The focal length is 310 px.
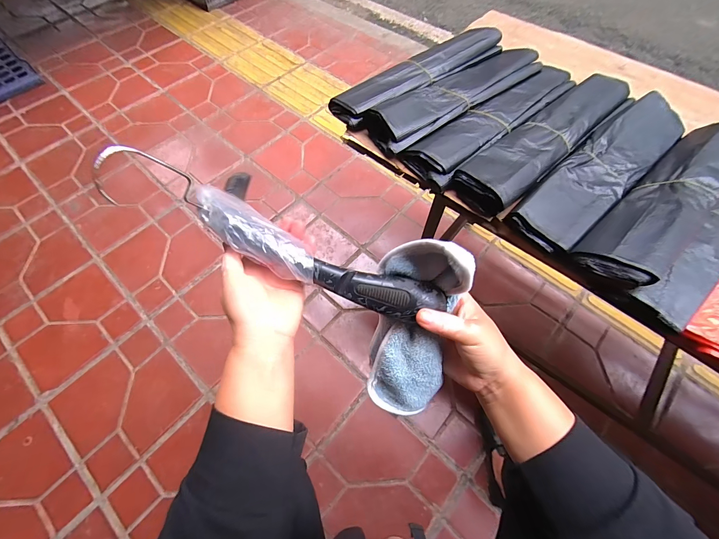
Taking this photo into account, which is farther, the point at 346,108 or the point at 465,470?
the point at 465,470

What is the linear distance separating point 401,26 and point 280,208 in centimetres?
149.4

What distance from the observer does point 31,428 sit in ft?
2.586

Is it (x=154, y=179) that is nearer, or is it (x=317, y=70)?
(x=154, y=179)

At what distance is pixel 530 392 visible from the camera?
0.306 meters

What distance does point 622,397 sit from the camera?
2.812 feet

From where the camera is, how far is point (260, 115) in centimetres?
135.3

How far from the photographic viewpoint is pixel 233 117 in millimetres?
1348

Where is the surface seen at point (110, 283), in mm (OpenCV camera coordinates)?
(-780, 45, 969)

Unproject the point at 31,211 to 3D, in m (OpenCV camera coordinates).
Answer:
(-1.193, -0.212, 1.125)

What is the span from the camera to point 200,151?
1.258 m

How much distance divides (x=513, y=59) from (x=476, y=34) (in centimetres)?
9.9

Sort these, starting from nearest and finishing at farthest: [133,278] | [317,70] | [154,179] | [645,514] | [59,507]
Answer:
[645,514] < [59,507] < [133,278] < [154,179] < [317,70]

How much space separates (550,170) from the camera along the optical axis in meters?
0.435

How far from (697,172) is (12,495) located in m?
1.440

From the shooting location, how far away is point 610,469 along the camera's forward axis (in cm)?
28.0

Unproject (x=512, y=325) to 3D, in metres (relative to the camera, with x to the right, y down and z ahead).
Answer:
(0.474, 0.172, 0.957)

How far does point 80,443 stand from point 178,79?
5.125ft

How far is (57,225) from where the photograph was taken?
3.582 ft

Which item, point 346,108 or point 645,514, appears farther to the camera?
point 346,108

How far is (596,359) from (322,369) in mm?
789

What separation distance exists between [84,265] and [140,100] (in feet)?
2.905

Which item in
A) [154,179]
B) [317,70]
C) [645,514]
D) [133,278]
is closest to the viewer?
[645,514]
